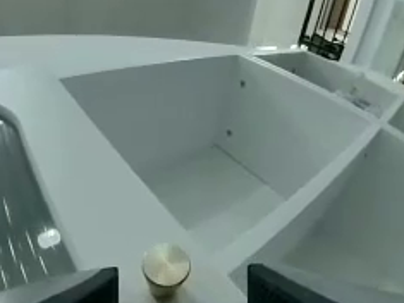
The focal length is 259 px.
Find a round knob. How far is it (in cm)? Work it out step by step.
Pixel: (164, 271)
Endpoints: (157, 247), (177, 287)
Apparent span = sqrt((177 - 157)**2 + (287 - 247)**2) = 45 px
Actual span ~ 1.7 cm
Distance from the camera = focal length * actual span / apparent span = 259 * 1.7 / 45 = 9.8 cm
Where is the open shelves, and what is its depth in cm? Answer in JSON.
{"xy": [214, 145], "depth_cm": 69.6}
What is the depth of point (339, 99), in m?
0.45
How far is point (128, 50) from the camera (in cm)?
136.0
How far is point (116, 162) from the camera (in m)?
0.20
